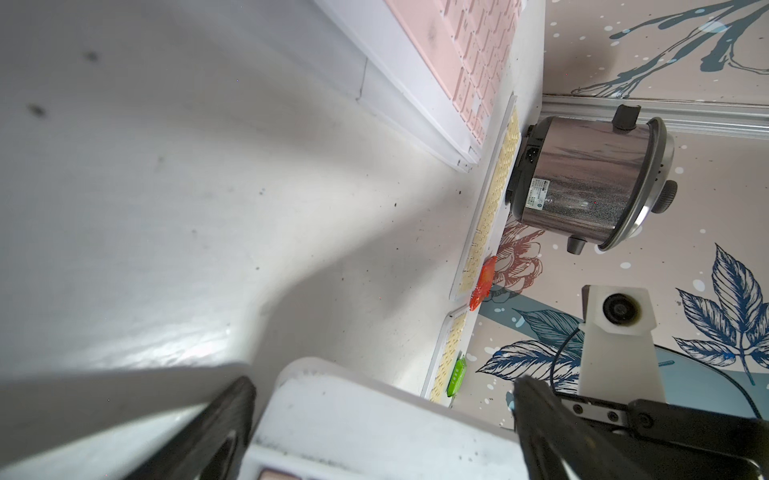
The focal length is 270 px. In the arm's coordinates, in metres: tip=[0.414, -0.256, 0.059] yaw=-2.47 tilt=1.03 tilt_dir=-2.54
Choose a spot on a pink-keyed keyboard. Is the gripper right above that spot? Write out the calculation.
Pink-keyed keyboard: pixel (460, 32)
Going straight down, the gripper lands at: (303, 337)
Error right in the image: about 0.109 m
Error up in the image: about 0.105 m
Image right, in the arm's axes = (cos(yaw), sin(yaw)) = (cos(-2.47), sin(-2.47)) = (-0.783, -0.622)
Image up, in the arm's axes = (-sin(yaw), cos(yaw)) = (0.622, -0.783)
Move = error right * image right + error up * image up = 0.109 * (-0.783, -0.622) + 0.105 * (0.622, -0.783) = (-0.020, -0.150) m
New position = tip + move = (0.414, -0.256) + (-0.020, -0.150) = (0.394, -0.406) m
Distance to move = sqrt((-0.020)^2 + (-0.150)^2) = 0.151 m
Lined up (within 0.02 m)? 0.151 >= 0.02, so no
